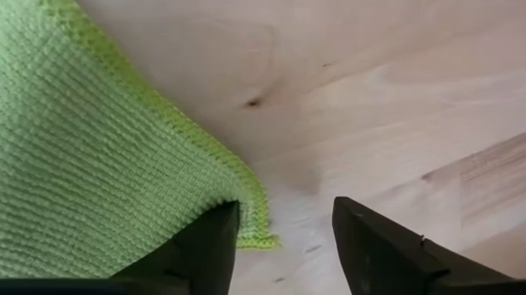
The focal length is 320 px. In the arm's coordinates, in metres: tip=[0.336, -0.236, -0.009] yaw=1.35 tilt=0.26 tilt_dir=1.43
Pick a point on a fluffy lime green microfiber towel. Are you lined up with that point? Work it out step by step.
Fluffy lime green microfiber towel: at (78, 170)
Going straight down, the gripper lands at: (279, 214)
Gap right in the image ~ -0.059 m
Gap up in the image ~ 0.024 m
Image right, in the arm's axes = (cos(yaw), sin(yaw)) = (cos(1.35), sin(1.35)) = (0.219, 0.976)
Image up, in the arm's axes = (-sin(yaw), cos(yaw)) = (-0.976, 0.219)
Move = gap right * image right + gap up * image up = -0.059 * (0.219, 0.976) + 0.024 * (-0.976, 0.219) = (-0.036, -0.052) m
Goal = tip + move = (0.336, -0.236) + (-0.036, -0.052) = (0.300, -0.288) m
Length of the move = sqrt((-0.036)**2 + (-0.052)**2) = 0.063 m
Lined up (within 0.02 m)? 0.063 >= 0.02, so no
